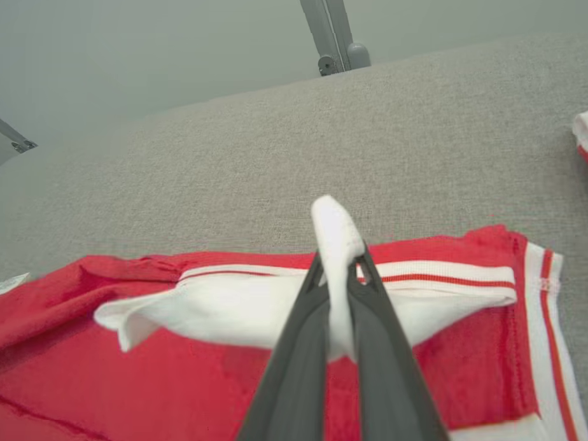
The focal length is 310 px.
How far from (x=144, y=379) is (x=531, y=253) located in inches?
8.22

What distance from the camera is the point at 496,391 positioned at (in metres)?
0.114

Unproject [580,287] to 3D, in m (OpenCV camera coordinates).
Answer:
(0.129, 0.031, 0.126)

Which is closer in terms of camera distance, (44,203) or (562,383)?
(562,383)

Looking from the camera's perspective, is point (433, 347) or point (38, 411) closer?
point (433, 347)

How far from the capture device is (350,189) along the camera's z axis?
0.204m

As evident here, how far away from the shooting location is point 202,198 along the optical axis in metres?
0.256

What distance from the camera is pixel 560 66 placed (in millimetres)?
199

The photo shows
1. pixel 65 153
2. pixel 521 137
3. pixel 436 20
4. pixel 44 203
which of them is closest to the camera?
pixel 521 137

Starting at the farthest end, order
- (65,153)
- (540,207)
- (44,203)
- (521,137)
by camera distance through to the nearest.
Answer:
(65,153) → (44,203) → (521,137) → (540,207)

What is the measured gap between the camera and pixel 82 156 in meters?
0.393

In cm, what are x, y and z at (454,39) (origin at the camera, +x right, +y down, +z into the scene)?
(27.1, -31.0, 49.9)

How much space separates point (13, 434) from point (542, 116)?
37.1 centimetres

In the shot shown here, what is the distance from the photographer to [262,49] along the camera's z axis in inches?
23.38

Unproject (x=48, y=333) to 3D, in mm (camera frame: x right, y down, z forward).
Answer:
(-167, 77, 226)

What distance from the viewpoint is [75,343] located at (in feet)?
0.692

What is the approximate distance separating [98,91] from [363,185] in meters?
0.794

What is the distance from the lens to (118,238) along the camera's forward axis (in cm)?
26.8

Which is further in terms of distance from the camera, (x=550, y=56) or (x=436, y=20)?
(x=436, y=20)

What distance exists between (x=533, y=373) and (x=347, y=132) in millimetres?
188

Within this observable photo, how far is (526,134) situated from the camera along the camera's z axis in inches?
6.98

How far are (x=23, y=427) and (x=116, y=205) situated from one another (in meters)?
0.174

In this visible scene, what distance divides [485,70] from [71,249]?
371 millimetres
